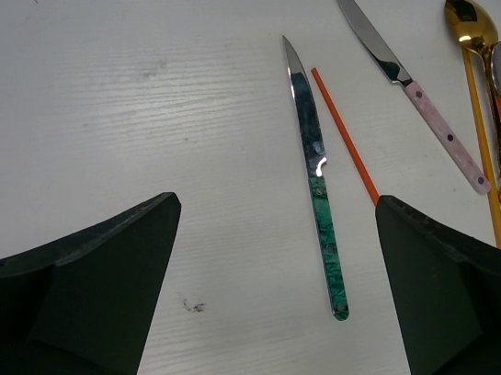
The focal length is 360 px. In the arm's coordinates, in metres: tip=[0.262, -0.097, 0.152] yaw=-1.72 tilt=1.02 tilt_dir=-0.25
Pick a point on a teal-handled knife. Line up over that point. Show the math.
Teal-handled knife: pixel (317, 184)
Spot straight below the gripper: (255, 204)
Error right in the image ≈ 0.048 m
Error up in the image ≈ 0.016 m
Image right, in the arm's axes = (cos(yaw), sin(yaw)) = (cos(-1.72), sin(-1.72)) = (-0.149, -0.989)
Image up, in the arm's axes = (-sin(yaw), cos(yaw)) = (0.989, -0.149)
Move = error right · image right + error up · image up = 0.048 · (-0.149, -0.989) + 0.016 · (0.989, -0.149) = (0.009, -0.050) m
New position = tip + move = (0.262, -0.097) + (0.009, -0.050) = (0.271, -0.147) m
Distance to move = √(0.009² + (-0.050)²) = 0.051 m
Already lined up (within 0.02 m)? 0.051 ≥ 0.02, so no
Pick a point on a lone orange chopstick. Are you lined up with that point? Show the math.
Lone orange chopstick: pixel (345, 136)
Spot straight below the gripper: (255, 204)
Error right in the image ≈ 0.072 m
Error up in the image ≈ 0.056 m
Image right, in the arm's axes = (cos(yaw), sin(yaw)) = (cos(-1.72), sin(-1.72)) = (-0.149, -0.989)
Image up, in the arm's axes = (-sin(yaw), cos(yaw)) = (0.989, -0.149)
Move = error right · image right + error up · image up = 0.072 · (-0.149, -0.989) + 0.056 · (0.989, -0.149) = (0.045, -0.080) m
New position = tip + move = (0.262, -0.097) + (0.045, -0.080) = (0.307, -0.177) m
Distance to move = √(0.045² + (-0.080)²) = 0.092 m
Lined up (within 0.02 m)? 0.092 ≥ 0.02, so no
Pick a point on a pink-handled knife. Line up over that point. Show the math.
Pink-handled knife: pixel (404, 83)
Spot straight below the gripper: (255, 204)
Error right in the image ≈ 0.126 m
Error up in the image ≈ 0.105 m
Image right, in the arm's axes = (cos(yaw), sin(yaw)) = (cos(-1.72), sin(-1.72)) = (-0.149, -0.989)
Image up, in the arm's axes = (-sin(yaw), cos(yaw)) = (0.989, -0.149)
Move = error right · image right + error up · image up = 0.126 · (-0.149, -0.989) + 0.105 · (0.989, -0.149) = (0.085, -0.140) m
New position = tip + move = (0.262, -0.097) + (0.085, -0.140) = (0.347, -0.237) m
Distance to move = √(0.085² + (-0.140)²) = 0.164 m
Already lined up (within 0.02 m)? 0.164 ≥ 0.02, so no
